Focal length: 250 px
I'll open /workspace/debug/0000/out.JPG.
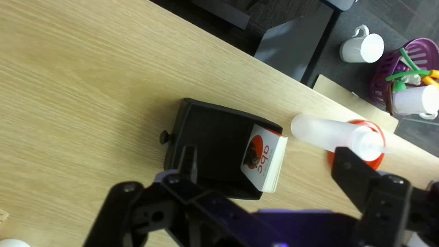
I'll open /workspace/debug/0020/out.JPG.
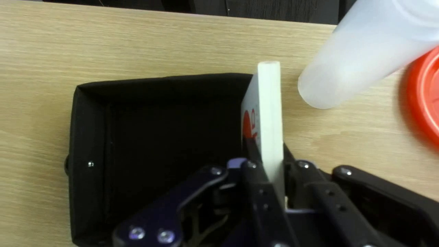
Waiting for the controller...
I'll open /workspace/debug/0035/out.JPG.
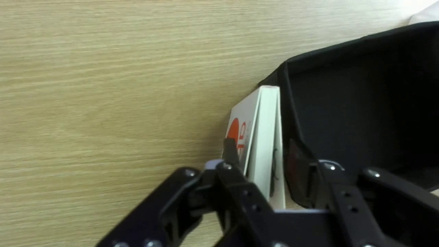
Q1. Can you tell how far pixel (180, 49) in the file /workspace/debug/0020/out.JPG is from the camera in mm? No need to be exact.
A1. 292 millimetres

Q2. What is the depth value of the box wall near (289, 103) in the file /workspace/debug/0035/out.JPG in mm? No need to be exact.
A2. 189 millimetres

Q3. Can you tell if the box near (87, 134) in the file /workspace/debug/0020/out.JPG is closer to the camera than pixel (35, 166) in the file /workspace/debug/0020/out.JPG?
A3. Yep

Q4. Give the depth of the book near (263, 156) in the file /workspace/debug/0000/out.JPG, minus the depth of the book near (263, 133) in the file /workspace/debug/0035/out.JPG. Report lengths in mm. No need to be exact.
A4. 239 millimetres

